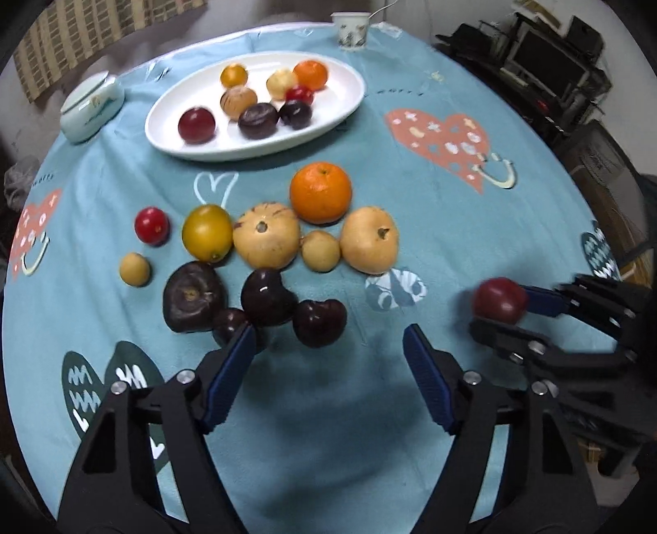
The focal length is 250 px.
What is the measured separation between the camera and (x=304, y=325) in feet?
0.447

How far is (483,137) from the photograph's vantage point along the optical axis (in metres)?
0.260

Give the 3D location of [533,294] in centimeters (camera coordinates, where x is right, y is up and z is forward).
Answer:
(13.4, -2.2, 12.4)

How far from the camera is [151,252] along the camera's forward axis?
16.7 centimetres

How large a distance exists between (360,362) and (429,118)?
0.933ft

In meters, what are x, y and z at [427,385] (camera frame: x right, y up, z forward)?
(0.037, -0.048, 0.082)

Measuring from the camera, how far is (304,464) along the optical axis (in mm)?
116

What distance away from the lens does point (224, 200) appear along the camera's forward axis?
0.612ft

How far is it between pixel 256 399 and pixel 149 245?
0.145m

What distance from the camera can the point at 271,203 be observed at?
15.9 centimetres

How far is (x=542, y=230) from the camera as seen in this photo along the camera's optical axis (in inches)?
8.17

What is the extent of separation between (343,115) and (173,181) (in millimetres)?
164

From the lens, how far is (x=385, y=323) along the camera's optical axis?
0.523 ft

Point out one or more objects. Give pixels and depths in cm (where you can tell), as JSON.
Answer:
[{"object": "pale lidded bowl", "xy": [93, 107]}, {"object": "paper cup", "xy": [349, 29]}, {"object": "white oval plate", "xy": [345, 88], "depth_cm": 25.0}]

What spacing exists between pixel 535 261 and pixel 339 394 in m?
0.224

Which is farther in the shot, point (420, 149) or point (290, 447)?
point (420, 149)

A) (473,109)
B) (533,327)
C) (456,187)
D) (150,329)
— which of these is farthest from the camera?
(473,109)

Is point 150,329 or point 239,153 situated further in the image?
point 239,153
